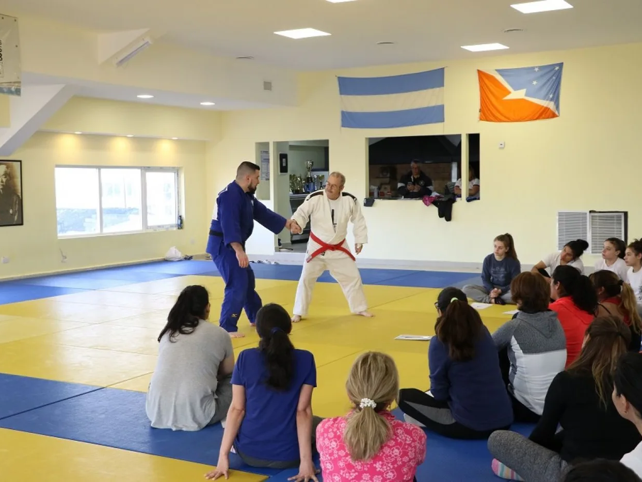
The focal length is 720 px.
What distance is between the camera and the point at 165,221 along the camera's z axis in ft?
46.7

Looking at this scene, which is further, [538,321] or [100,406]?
[100,406]

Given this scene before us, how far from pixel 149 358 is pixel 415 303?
3.59 meters

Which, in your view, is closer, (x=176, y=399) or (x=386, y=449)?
(x=386, y=449)

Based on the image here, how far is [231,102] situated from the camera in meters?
12.4

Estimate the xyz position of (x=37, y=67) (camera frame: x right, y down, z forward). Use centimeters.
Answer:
(-336, -206, 858)

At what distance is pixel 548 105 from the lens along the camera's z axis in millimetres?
11307

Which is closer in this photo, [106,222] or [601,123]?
[601,123]

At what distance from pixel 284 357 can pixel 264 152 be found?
1123cm

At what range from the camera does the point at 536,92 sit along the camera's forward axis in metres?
11.4

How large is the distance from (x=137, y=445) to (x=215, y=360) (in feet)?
2.03

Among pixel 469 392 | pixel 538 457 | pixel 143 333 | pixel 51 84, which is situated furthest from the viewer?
pixel 51 84

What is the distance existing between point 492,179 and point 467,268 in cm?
153

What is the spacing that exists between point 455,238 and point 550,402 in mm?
9433

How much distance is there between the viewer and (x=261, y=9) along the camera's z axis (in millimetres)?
8259

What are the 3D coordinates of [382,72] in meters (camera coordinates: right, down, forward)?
(1.07, -2.95, 12.64)

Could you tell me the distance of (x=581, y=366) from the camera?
2893 mm

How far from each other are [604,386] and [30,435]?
3.13 metres

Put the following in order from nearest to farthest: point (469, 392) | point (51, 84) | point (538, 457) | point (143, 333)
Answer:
point (538, 457) → point (469, 392) → point (143, 333) → point (51, 84)

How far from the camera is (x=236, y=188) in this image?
22.8 ft

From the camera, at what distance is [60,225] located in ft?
39.9

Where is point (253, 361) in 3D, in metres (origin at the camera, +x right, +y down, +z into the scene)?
(-0.32, 0.56, 3.40)

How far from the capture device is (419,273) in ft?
37.8
